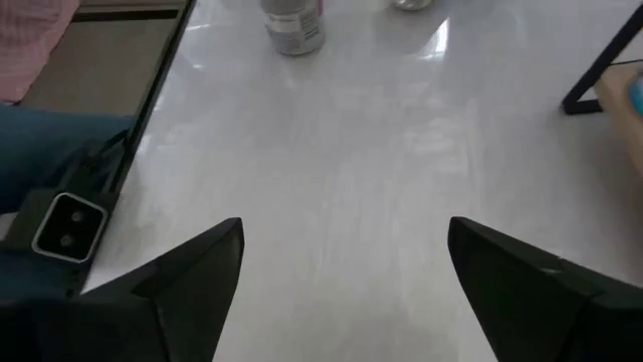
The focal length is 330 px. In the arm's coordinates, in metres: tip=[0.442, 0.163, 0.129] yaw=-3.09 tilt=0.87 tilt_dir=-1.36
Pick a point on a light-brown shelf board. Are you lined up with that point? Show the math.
Light-brown shelf board: pixel (610, 86)
Spot straight below the gripper: (368, 298)
Gap right in the picture ≈ 0.167 m
Gap up in the picture ≈ 0.120 m
Picture right, in the arm's axes = (cos(yaw), sin(yaw)) = (cos(-3.09), sin(-3.09)) = (-0.999, -0.052)
Picture up, in the arm's axes = (-sin(yaw), cos(yaw)) = (0.052, -0.999)
Move = gap right * picture right + gap up * picture up = 0.167 * (-0.999, -0.052) + 0.120 * (0.052, -0.999) = (-0.161, -0.129) m
Target = tip + move = (0.442, 0.163) + (-0.161, -0.129) = (0.281, 0.034) m
Length of the move = sqrt((-0.161)^2 + (-0.129)^2) = 0.206 m
Lined up (within 0.02 m)? 0.206 >= 0.02, so no
